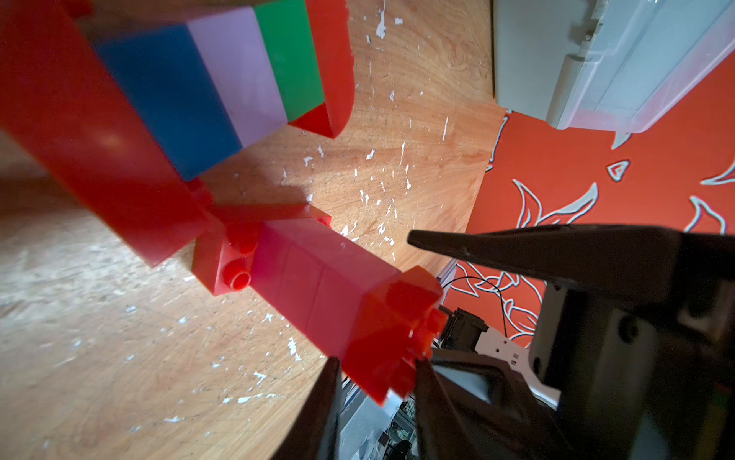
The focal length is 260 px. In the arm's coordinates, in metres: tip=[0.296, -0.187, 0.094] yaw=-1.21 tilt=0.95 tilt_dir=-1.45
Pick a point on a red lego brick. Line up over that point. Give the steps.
Red lego brick: at (67, 114)
Where the gripper would land: (371, 368)
Error right in the picture ≈ -0.029 m
Error up in the picture ≈ 0.084 m
Picture right, in the arm's axes = (cos(yaw), sin(yaw)) = (cos(-1.21), sin(-1.21)) = (0.353, -0.936)
Picture up, in the arm's axes = (-sin(yaw), cos(yaw)) = (0.936, 0.353)
Move = error right × picture right + error up × picture up = -0.029 × (0.353, -0.936) + 0.084 × (0.936, 0.353) = (0.068, 0.057) m
Target = tip + move = (0.296, -0.187) + (0.068, 0.057) = (0.364, -0.130) m
Length of the move = √(0.068² + 0.057²) = 0.089 m
Lined up to begin with (within 0.02 m)? 0.089 ≥ 0.02, so no
